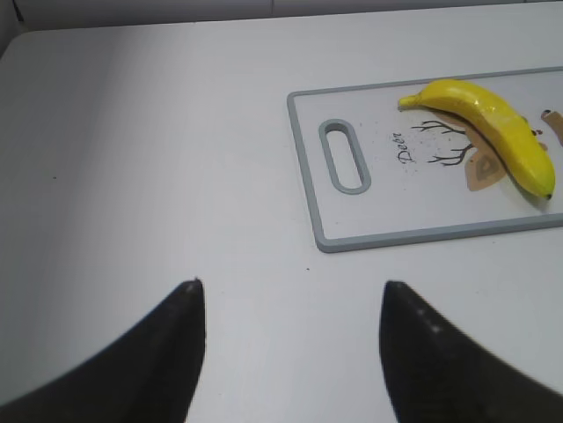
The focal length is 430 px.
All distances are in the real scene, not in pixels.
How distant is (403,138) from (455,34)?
24.0 cm

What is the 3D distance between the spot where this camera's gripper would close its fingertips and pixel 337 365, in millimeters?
234

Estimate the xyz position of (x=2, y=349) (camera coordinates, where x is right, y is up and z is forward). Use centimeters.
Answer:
(-22.2, -11.9, 34.3)

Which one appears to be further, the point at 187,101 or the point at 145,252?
the point at 187,101

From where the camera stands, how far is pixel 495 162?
0.45 m

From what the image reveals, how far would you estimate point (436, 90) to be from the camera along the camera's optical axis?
0.49m

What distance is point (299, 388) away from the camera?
32.1 cm

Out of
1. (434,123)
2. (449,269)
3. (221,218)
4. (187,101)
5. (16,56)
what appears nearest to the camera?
(449,269)

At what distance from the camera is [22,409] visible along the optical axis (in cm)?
6.2

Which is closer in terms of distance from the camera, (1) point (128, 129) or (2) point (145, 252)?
(2) point (145, 252)

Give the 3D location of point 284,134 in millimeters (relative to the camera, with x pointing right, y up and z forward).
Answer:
(1, 74, 493)

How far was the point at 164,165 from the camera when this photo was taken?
46.6 cm

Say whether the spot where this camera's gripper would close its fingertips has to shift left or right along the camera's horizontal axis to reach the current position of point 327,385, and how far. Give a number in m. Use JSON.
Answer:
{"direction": "right", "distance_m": 0.030}

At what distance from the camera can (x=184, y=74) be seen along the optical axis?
22.40 inches

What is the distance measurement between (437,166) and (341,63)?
211 millimetres

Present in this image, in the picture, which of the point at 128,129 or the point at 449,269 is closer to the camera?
the point at 449,269

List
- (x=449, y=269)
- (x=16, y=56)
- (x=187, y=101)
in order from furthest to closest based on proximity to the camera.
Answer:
1. (x=16, y=56)
2. (x=187, y=101)
3. (x=449, y=269)

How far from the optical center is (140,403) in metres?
0.09

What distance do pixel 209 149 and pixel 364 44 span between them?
0.28 metres

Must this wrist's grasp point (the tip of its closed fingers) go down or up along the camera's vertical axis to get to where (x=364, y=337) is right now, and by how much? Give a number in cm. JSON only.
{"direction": "down", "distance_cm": 7.7}

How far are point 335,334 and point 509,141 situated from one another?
26.4 cm

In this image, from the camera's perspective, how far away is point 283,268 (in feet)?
1.26

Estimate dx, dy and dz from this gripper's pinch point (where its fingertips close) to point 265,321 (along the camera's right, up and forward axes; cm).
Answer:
(-1.8, -6.8, 23.4)

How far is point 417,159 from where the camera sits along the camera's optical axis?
455 millimetres

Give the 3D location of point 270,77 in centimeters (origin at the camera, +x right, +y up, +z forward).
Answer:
(-1.7, 15.6, 56.0)

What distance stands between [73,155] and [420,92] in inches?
15.63

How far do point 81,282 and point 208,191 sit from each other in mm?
142
